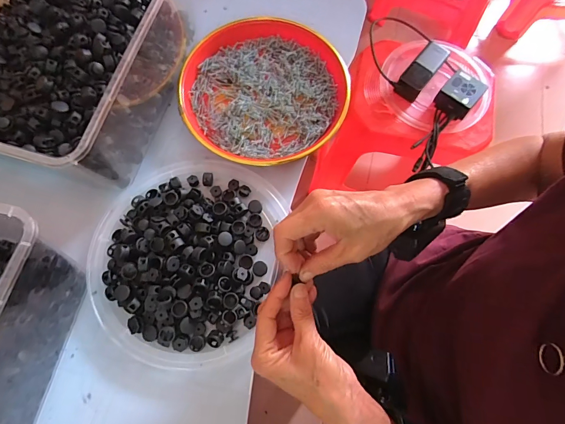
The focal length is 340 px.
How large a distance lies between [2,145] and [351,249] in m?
0.308

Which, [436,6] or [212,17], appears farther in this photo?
[436,6]

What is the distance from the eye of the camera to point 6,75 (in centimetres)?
40.4

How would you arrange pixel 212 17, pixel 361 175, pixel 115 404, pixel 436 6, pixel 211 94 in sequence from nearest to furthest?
pixel 115 404 < pixel 211 94 < pixel 212 17 < pixel 361 175 < pixel 436 6

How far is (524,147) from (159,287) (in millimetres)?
405

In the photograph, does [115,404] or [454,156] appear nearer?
[115,404]

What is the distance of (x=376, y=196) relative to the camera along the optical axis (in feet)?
0.968

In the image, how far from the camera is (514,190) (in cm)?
35.9

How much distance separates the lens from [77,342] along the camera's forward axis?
368 mm

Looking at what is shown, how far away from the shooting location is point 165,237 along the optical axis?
0.383 metres

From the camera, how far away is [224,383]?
0.357 meters

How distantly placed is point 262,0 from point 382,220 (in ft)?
1.395

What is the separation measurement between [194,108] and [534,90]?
1.468m

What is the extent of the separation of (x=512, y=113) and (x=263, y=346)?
149.6 centimetres

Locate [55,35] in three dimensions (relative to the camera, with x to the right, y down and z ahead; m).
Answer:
(-0.277, -0.214, 0.414)

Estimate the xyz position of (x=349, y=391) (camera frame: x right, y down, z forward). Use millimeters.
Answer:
(56, 149, 283)

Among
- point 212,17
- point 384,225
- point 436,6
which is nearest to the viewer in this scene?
point 384,225

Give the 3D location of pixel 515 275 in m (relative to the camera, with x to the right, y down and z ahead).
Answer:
(0.179, 0.049, 0.261)

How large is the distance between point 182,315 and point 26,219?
0.551ft

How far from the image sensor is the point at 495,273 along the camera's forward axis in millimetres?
283

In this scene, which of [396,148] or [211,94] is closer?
[211,94]

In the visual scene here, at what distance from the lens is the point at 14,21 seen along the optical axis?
0.422 meters

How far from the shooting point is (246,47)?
0.486 m
